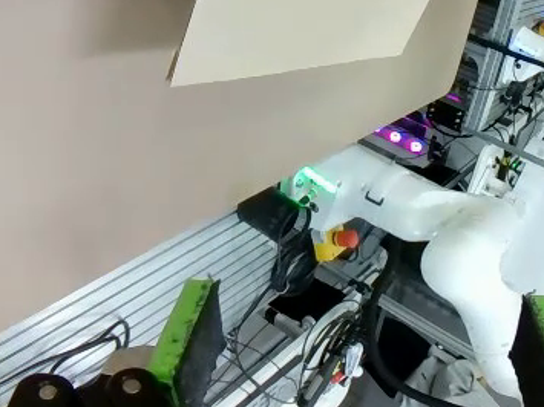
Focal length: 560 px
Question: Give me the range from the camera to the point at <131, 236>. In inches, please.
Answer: Somewhere near 21.3 in.

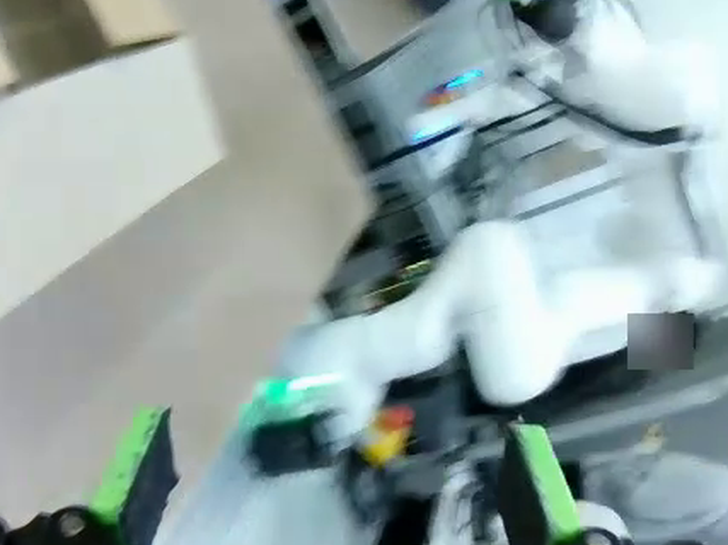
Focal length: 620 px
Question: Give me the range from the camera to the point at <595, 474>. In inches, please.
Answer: Somewhere near 73.5 in.

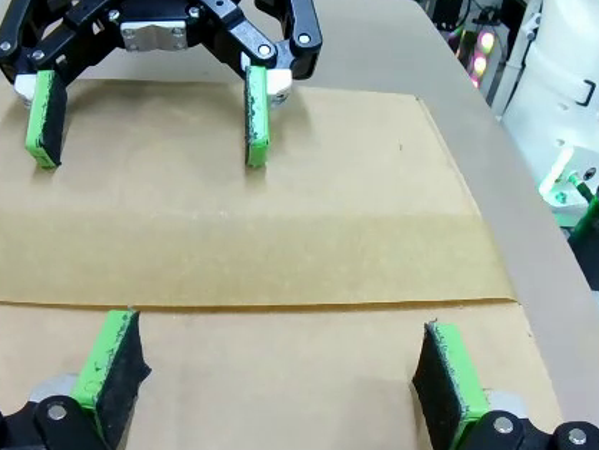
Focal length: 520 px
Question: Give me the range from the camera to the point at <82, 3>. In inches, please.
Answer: Somewhere near 7.8 in.

